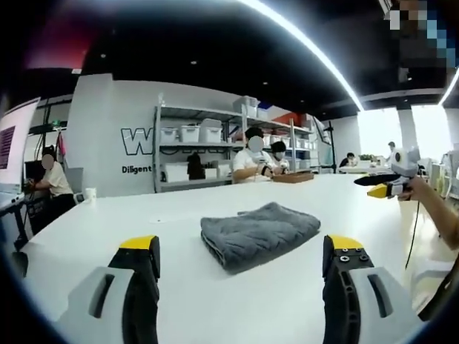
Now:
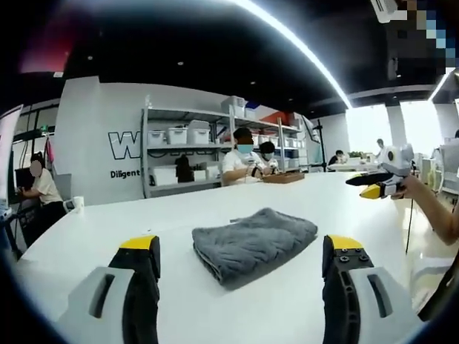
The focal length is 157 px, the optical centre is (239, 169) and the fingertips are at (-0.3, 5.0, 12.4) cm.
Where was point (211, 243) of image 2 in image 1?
[218, 231]
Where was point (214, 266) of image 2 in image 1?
[219, 250]
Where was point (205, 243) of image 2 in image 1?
[212, 231]
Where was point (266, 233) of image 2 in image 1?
[270, 225]
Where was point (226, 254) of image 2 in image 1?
[230, 240]
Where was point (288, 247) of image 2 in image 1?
[289, 238]
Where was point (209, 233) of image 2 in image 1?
[216, 222]
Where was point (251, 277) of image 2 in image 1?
[253, 263]
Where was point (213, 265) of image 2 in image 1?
[218, 250]
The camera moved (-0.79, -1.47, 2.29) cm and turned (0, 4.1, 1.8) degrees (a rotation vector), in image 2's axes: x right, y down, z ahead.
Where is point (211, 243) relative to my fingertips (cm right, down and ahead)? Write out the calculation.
Match in image 1: (218, 231)
Lens distortion: too large to triangulate
Depth ≈ 28.5 cm
Right of the camera ≈ -5.4 cm
Down from the camera ≈ 14.7 cm
From the fingertips = (right, down, depth) − fingertips = (-5.4, 14.7, 28.5) − (-0.3, 5.0, 12.4) = (-5.1, 9.7, 16.1) cm
Is that point where the fingertips would close? no
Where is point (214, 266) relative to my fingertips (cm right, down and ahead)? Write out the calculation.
Match in image 1: (219, 250)
Lens distortion: too large to triangulate
Depth ≈ 21.2 cm
Right of the camera ≈ -3.9 cm
Down from the camera ≈ 15.4 cm
From the fingertips = (right, down, depth) − fingertips = (-3.9, 15.4, 21.2) − (-0.3, 5.0, 12.4) = (-3.6, 10.4, 8.8) cm
Is that point where the fingertips would close? no
